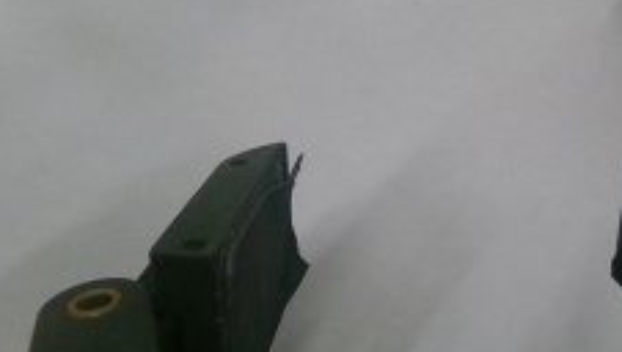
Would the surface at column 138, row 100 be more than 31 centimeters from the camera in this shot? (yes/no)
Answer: no
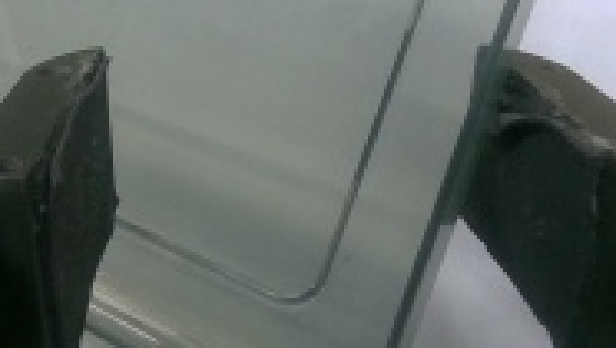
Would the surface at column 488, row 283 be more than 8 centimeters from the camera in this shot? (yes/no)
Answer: yes
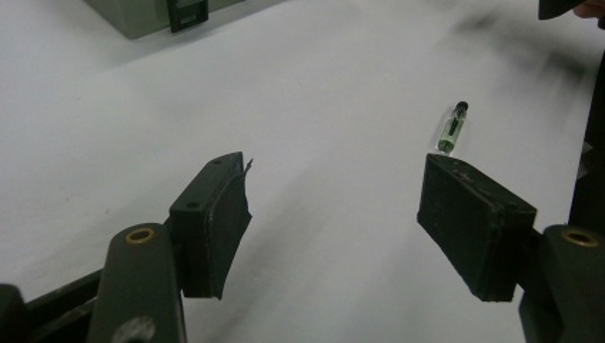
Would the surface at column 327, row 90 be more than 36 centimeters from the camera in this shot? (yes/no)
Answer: no
